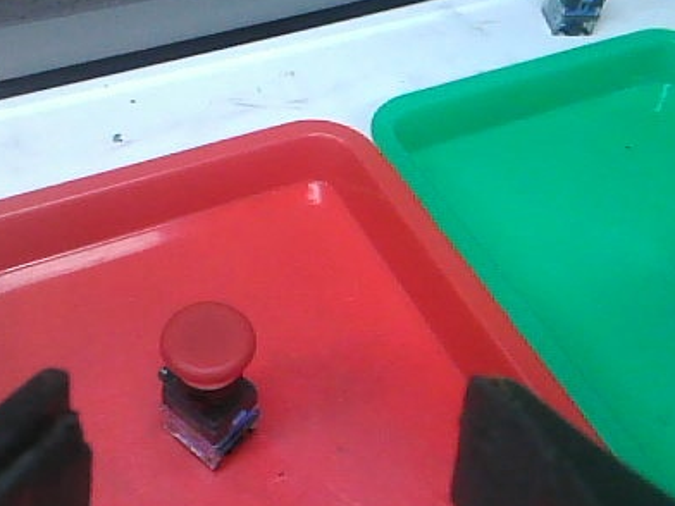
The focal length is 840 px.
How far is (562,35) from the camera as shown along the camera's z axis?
2.079 feet

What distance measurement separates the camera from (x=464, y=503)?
0.377 feet

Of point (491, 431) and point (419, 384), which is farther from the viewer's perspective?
point (419, 384)

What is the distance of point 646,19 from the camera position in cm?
65.7

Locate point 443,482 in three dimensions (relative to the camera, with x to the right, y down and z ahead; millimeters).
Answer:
(47, 104, 388)

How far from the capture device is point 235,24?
58.2 cm

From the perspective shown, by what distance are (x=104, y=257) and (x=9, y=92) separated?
6.32 inches

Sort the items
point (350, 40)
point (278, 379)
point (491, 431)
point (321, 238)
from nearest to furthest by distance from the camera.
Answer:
point (491, 431), point (278, 379), point (321, 238), point (350, 40)

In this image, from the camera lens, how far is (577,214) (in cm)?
51.0

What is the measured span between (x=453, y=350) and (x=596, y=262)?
11.3 centimetres

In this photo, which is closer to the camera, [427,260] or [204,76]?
[427,260]

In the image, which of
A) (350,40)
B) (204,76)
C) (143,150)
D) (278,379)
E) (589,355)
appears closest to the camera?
(278,379)

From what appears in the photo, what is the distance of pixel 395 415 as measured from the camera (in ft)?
1.33

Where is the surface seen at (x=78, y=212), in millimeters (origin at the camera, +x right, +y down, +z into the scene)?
(-137, -21, 440)

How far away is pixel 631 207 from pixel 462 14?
0.21m

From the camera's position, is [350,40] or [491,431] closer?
[491,431]

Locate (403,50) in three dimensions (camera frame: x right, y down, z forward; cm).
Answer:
(4.7, -14.4, 60.3)

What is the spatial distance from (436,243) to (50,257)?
0.20 metres

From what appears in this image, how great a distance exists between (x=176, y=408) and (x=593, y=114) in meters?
0.36

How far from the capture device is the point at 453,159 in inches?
20.87

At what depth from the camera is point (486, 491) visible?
107 millimetres

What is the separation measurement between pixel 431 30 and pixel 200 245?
267 millimetres

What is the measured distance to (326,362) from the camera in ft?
1.38
